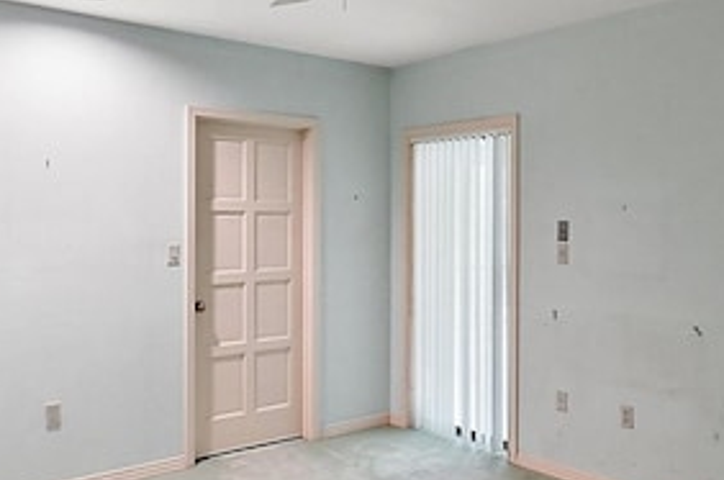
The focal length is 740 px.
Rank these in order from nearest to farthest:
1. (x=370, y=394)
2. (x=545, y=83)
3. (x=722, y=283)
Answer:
(x=722, y=283)
(x=545, y=83)
(x=370, y=394)

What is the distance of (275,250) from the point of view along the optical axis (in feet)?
15.7

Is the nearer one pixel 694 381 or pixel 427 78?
pixel 694 381

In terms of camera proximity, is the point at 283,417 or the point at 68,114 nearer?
the point at 68,114

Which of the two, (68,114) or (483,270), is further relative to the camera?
(483,270)

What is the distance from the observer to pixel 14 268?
367cm

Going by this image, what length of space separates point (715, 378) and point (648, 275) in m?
0.58

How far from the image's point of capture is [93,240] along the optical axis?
3916 mm

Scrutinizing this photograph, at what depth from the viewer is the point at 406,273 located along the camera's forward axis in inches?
199

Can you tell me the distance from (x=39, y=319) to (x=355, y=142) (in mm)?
2271

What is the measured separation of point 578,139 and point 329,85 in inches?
66.2

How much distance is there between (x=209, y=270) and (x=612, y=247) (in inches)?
90.8

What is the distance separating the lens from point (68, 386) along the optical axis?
384cm

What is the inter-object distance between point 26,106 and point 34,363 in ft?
4.19

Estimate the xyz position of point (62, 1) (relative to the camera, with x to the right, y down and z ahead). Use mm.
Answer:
(-1440, -1152, 3599)

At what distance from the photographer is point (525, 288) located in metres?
4.34

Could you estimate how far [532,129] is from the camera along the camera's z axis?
4.26 meters

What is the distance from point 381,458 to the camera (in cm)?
444

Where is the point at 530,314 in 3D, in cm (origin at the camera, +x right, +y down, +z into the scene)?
(97, 43, 430)

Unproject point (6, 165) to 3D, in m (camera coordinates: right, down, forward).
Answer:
(-1.73, -0.36, 3.65)

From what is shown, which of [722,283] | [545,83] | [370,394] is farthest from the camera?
[370,394]

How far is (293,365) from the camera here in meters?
4.86

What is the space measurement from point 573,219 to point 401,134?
58.3 inches
